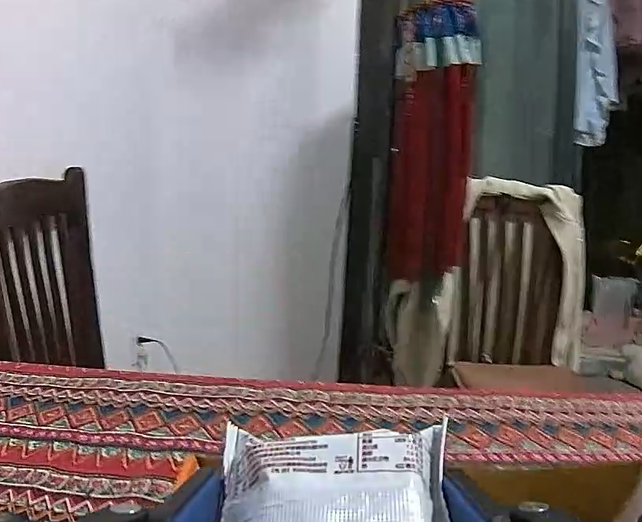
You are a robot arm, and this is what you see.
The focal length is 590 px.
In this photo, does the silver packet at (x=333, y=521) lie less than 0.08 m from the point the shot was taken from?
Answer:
No.
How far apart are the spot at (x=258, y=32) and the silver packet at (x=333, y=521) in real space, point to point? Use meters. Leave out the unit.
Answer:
1.88
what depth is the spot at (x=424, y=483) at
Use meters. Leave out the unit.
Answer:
0.13
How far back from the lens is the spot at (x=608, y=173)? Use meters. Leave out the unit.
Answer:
3.37
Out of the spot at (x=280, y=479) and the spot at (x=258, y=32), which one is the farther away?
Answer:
spot at (x=258, y=32)
